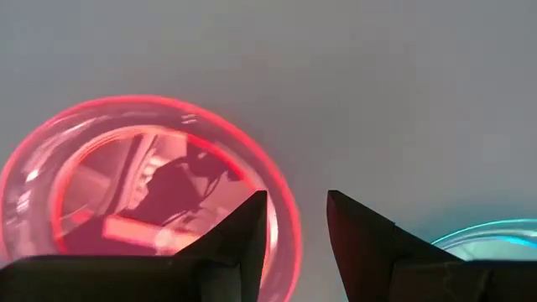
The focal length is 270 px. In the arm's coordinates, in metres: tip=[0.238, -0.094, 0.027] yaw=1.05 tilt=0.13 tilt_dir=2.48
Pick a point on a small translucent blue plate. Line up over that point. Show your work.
Small translucent blue plate: at (499, 235)
Spot straight below the gripper: (289, 177)
Error right in the image ≈ 0.122 m
Error up in the image ≈ -0.037 m
Image right, in the arm's axes = (cos(yaw), sin(yaw)) = (cos(1.05), sin(1.05)) = (0.498, 0.867)
Image up, in the arm's axes = (-sin(yaw), cos(yaw)) = (-0.867, 0.498)
Move = error right · image right + error up · image up = 0.122 · (0.498, 0.867) + (-0.037) · (-0.867, 0.498) = (0.093, 0.087) m
Target = tip + move = (0.238, -0.094) + (0.093, 0.087) = (0.331, -0.007) m
Length of the move = √(0.093² + 0.087²) = 0.127 m
Lined up to begin with (within 0.02 m)? 0.127 ≥ 0.02, so no
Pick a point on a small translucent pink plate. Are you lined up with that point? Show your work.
Small translucent pink plate: at (126, 201)
Spot straight below the gripper: (289, 177)
Error right in the image ≈ -0.084 m
Error up in the image ≈ -0.011 m
Image right, in the arm's axes = (cos(yaw), sin(yaw)) = (cos(1.05), sin(1.05)) = (0.498, 0.867)
Image up, in the arm's axes = (-sin(yaw), cos(yaw)) = (-0.867, 0.498)
Move = error right · image right + error up · image up = -0.084 · (0.498, 0.867) + (-0.011) · (-0.867, 0.498) = (-0.032, -0.078) m
Target = tip + move = (0.238, -0.094) + (-0.032, -0.078) = (0.206, -0.172) m
Length of the move = √((-0.032)² + (-0.078)²) = 0.084 m
Lined up (within 0.02 m)? 0.084 ≥ 0.02, so no
